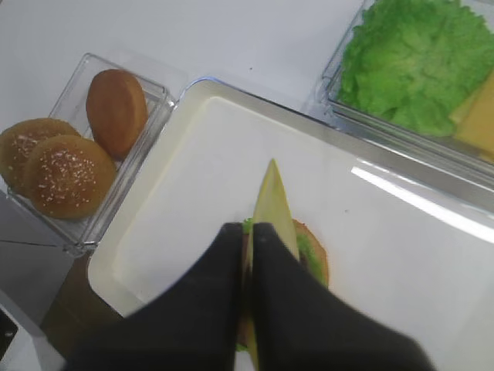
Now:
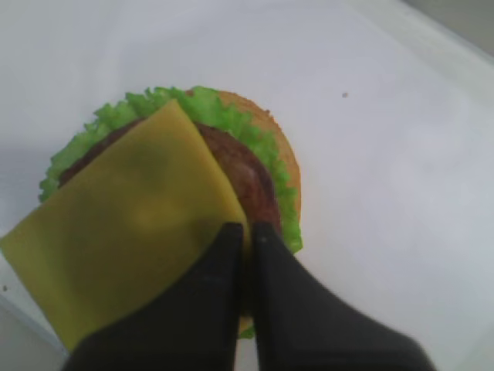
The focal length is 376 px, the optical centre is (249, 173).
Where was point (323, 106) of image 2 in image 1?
[335, 217]
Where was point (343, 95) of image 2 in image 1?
[345, 210]
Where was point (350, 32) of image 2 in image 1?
[344, 177]
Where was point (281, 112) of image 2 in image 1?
[313, 222]
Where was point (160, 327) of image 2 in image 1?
on the gripper
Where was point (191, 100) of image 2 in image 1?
hidden
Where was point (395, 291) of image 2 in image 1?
[390, 320]
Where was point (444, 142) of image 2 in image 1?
[405, 231]
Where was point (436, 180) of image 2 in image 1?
[403, 253]
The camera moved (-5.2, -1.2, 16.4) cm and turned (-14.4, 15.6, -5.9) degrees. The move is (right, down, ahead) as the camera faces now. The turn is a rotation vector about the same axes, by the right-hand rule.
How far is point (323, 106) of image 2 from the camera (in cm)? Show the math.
Same point in image 1: (335, 217)
Lens distortion: small
Corrected for the turn = (335, 217) rotated by (14.4, -15.6, 5.9) degrees = (231, 125)
Parallax in x = 231 - 323 = -92 px
Pixels from centre = 231 - 249 = -18 px
Depth = (focal length × move right - pixels from centre × move ahead) / parallax = (376 × (-5.2) - (-18) × 16.4) / (-92) = (-1955.2 - (-295.2)) / (-92) = -1660 / (-92) = 18.0 cm
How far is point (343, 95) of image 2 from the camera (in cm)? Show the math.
Same point in image 1: (345, 210)
Lens distortion: small
Corrected for the turn = (345, 210) rotated by (14.4, -15.6, 5.9) degrees = (241, 119)
Parallax in x = 241 - 343 = -102 px
Pixels from centre = 241 - 249 = -8 px
Depth = (focal length × move right - pixels from centre × move ahead) / parallax = (376 × (-5.2) - (-8) × 16.4) / (-102) = (-1955.2 - (-131.2)) / (-102) = -1824 / (-102) = 17.9 cm
